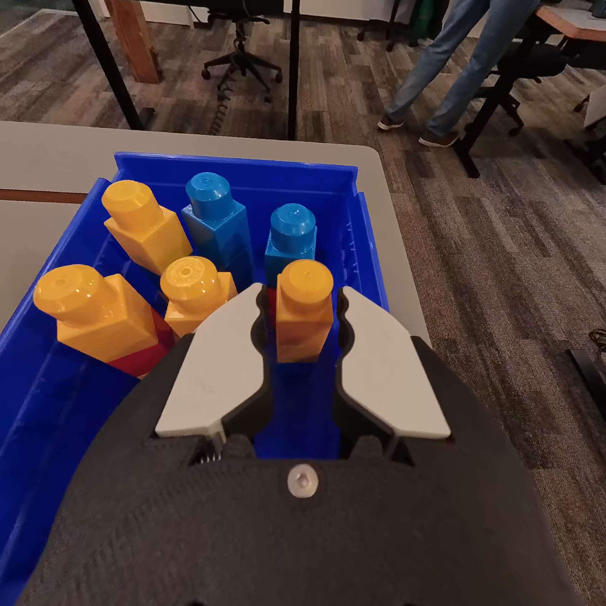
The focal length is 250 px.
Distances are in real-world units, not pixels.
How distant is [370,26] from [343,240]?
4.491 metres

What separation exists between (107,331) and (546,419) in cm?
145.2

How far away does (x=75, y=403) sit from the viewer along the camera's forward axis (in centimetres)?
17.0

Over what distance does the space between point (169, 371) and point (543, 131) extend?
3.361 meters

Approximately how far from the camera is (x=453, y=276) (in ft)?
4.361

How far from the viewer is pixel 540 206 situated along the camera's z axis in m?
1.681

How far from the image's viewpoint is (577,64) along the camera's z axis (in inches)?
49.99

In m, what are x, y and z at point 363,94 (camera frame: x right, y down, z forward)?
(0.547, -1.884, 2.302)

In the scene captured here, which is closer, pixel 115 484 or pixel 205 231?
pixel 115 484

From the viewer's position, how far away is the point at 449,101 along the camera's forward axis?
168.9 cm

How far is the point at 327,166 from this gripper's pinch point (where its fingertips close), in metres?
0.147

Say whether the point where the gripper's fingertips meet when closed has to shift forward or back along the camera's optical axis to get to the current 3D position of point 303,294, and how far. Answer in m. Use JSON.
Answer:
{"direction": "back", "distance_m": 0.024}

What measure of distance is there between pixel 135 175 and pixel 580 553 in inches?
59.23

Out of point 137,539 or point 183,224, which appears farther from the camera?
point 183,224

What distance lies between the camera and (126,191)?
147 mm

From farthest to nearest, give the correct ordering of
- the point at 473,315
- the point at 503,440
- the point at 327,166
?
the point at 473,315, the point at 327,166, the point at 503,440

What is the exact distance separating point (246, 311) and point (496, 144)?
9.174ft

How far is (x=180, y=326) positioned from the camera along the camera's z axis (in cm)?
13.6

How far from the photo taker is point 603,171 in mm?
1921

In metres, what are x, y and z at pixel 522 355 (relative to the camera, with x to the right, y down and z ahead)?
(0.983, 0.235, 1.137)

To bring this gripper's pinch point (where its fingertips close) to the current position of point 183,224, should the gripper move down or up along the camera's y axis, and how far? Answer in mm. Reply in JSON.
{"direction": "up", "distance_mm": 77}

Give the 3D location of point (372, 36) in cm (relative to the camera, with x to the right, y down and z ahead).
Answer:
(85.0, -323.8, 309.2)

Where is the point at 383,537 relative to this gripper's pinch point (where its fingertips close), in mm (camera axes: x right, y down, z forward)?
(14, 47, -102)

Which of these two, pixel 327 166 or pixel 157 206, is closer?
pixel 157 206

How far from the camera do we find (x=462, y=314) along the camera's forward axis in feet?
4.000

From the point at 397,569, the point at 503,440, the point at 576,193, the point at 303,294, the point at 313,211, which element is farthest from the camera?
the point at 576,193

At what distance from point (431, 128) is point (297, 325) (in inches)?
93.42
